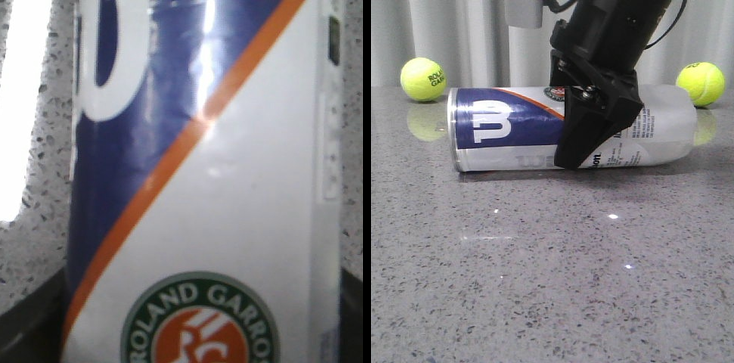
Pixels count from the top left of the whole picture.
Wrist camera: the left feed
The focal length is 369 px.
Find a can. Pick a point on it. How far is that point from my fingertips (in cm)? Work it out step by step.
Where the fingertips would meet: pixel (195, 274), depth ~ 11.7 cm
Can: pixel (206, 190), depth ~ 6.1 cm
Forward = object depth - fingertip depth = 6.1 - 11.7 = -5.6 cm
Right of the fingertips ~ 0.1 cm
Down from the fingertips ~ -2.9 cm
Distance = sqrt(forward**2 + right**2 + down**2) = sqrt((-5.6)**2 + 0.1**2 + (-2.9)**2) = 6.3 cm
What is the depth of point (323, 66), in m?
0.067
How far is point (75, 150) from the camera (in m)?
0.070
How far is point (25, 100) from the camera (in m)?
0.119
